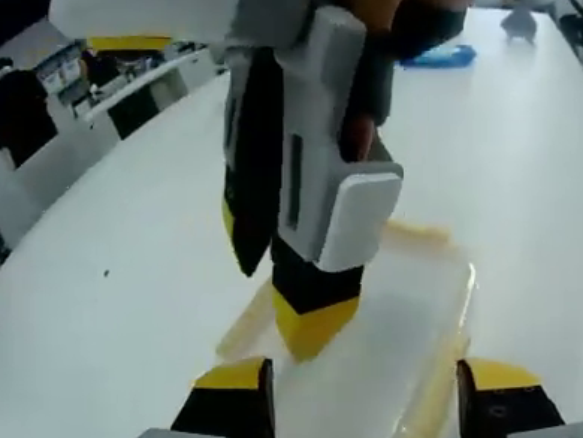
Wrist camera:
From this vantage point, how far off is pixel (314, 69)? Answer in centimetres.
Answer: Its depth is about 6.8 centimetres.
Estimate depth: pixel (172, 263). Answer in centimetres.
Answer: Pixel (172, 263) sits about 35.4 centimetres away.
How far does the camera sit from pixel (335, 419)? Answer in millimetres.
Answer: Approximately 178 millimetres.
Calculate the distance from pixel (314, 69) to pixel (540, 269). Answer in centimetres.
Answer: Estimated: 23.9 centimetres.
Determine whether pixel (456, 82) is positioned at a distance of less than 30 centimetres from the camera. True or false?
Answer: False
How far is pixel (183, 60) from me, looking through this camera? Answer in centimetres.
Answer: Somewhere near 246.4 centimetres.
